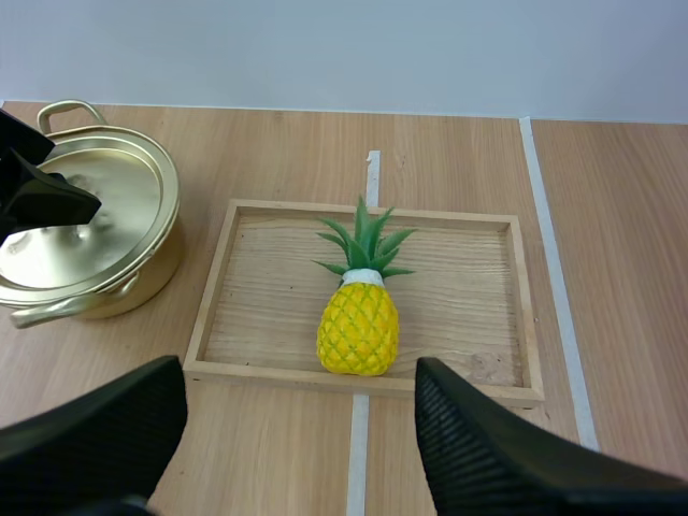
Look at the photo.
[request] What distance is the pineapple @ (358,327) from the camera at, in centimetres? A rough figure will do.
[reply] 27cm.
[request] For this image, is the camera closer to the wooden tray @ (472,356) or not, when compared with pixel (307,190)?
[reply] Yep.
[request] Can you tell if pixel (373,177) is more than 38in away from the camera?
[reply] Nope.
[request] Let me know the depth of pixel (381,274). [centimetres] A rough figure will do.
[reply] 31cm.
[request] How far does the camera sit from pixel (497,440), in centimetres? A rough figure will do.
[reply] 7cm.
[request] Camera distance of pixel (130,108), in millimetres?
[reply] 482mm.
